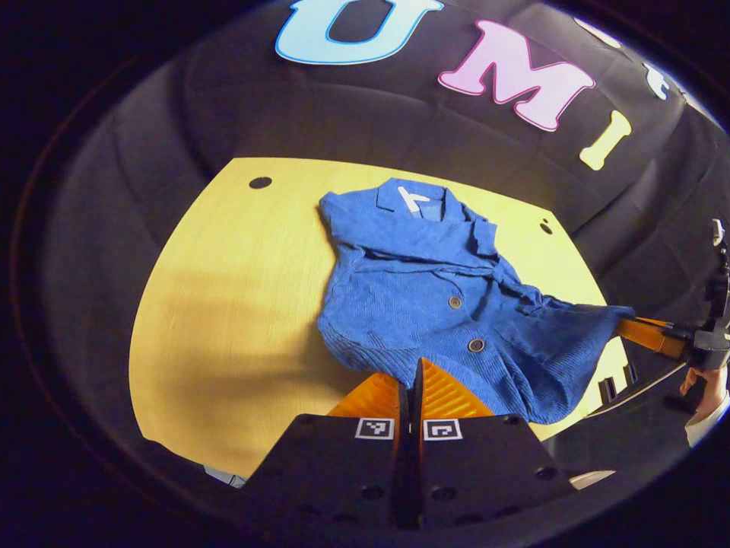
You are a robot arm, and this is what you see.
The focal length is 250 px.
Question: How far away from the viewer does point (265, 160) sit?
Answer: About 57 centimetres

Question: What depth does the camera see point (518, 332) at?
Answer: About 33 centimetres

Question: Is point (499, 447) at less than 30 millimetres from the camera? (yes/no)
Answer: No

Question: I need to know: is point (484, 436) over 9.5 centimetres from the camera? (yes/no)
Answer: No

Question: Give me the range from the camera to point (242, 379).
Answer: About 27 centimetres

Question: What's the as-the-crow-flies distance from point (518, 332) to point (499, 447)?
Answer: About 35 centimetres

